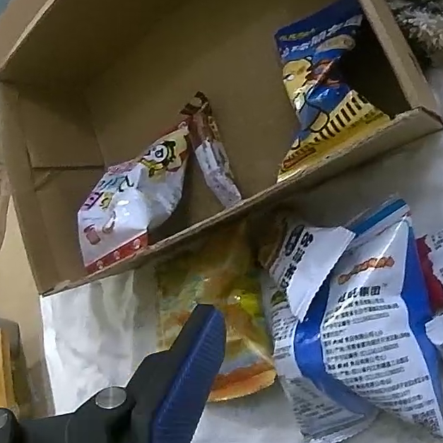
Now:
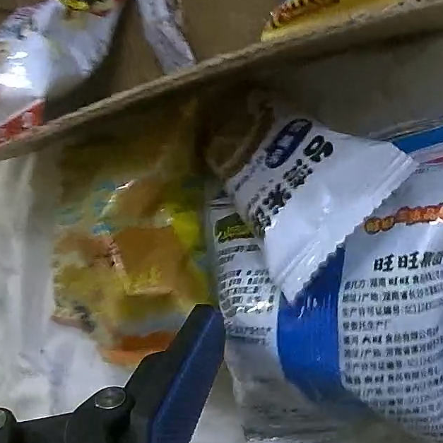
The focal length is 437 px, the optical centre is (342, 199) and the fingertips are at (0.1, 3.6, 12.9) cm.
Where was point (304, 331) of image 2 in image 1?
[307, 343]
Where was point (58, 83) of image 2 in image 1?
[154, 220]
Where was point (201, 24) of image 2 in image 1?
[241, 170]
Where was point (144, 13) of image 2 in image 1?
[203, 168]
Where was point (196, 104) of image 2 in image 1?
[246, 225]
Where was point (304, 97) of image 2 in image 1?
[314, 211]
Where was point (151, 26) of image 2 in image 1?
[209, 176]
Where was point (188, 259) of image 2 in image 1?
[252, 320]
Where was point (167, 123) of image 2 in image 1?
[229, 239]
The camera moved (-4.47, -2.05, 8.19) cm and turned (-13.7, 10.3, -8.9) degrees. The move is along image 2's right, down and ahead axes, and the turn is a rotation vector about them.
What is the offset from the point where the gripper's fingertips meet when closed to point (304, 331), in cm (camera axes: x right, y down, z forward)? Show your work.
In image 1: (307, 343)
Lens distortion: small
With the camera's turn undone = (307, 343) rotated by (13.7, -10.3, 8.9) degrees = (216, 224)
Shift in y = 224 − 331 = -107 px
Pixels from centre = 224 − 199 = 25 px
Depth = (focal length × move down − pixels from centre × move ahead) / shift = (437 × (-2.05) − 25 × 8.19) / (-107) = (-895.85 − 204.75) / (-107) = -1100.6 / (-107) = 10.3 cm
Right of the camera = (x − centre x) × depth / focal length = (304 − 342) × 10.3 / 437 = -0.9 cm
Down from the camera = (y − centre y) × depth / focal length = (331 − 199) × 10.3 / 437 = 3.1 cm
From the fingertips = (right, down, depth) − fingertips = (-0.9, 3.1, 10.3) − (0.1, 3.6, 12.9) = (-1.0, -0.5, -2.6) cm
If I closed now, would that point be between the fingertips? maybe
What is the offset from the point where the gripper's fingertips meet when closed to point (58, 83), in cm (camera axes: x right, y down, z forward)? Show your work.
In image 1: (154, 220)
Lens distortion: too large to triangulate
Depth by eye ≈ 13.9 cm
Right of the camera ≈ -11.0 cm
Down from the camera ≈ -4.5 cm
From the fingertips = (right, down, depth) − fingertips = (-11.0, -4.5, 13.9) − (0.1, 3.6, 12.9) = (-11.1, -8.1, 1.0) cm
If I closed now, would that point be between the fingertips? no
